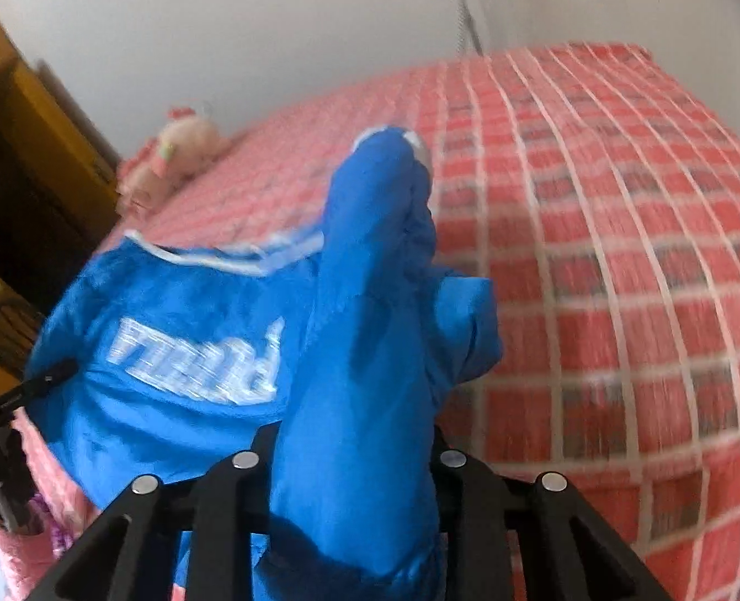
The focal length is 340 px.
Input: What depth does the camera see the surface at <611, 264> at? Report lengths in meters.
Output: 0.195
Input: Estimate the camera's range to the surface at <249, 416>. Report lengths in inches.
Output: 7.0
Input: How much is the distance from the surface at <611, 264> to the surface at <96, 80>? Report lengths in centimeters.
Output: 196.4
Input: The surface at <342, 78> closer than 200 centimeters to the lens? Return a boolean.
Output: true
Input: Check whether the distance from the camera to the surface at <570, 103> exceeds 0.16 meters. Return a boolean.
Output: true
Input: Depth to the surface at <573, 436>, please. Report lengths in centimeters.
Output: 14.9
